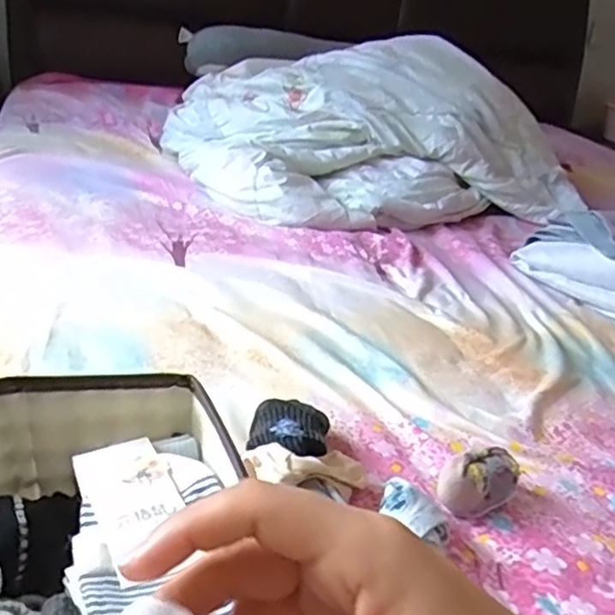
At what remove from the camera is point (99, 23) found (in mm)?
1994

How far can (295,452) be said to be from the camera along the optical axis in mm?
508

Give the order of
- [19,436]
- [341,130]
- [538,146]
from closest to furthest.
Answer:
1. [19,436]
2. [341,130]
3. [538,146]

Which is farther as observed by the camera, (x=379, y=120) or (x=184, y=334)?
(x=379, y=120)

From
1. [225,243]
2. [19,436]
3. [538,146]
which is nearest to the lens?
[19,436]

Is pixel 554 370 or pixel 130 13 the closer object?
pixel 554 370

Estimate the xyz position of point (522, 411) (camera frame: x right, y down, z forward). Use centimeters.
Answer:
(22.7, 11.0, 69.4)

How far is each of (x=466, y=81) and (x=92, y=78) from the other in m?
1.232

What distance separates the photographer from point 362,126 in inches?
49.62

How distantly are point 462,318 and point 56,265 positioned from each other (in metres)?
0.549

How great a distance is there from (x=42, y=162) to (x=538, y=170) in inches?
41.03

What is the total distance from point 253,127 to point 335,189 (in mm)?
229

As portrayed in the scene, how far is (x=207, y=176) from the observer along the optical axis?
1217 millimetres

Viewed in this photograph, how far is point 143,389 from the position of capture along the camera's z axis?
0.381m

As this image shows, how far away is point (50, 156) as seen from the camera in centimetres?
130.4

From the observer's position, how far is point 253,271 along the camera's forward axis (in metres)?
0.914

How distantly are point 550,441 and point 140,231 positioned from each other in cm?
67.0

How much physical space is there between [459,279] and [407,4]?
72.49 inches

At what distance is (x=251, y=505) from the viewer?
0.193m

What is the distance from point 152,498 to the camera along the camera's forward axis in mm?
335

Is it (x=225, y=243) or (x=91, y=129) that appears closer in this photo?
(x=225, y=243)

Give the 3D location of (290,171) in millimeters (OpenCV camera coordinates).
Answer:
(-30, -240, 1159)

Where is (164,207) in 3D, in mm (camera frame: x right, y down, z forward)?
(-249, -174, 1143)
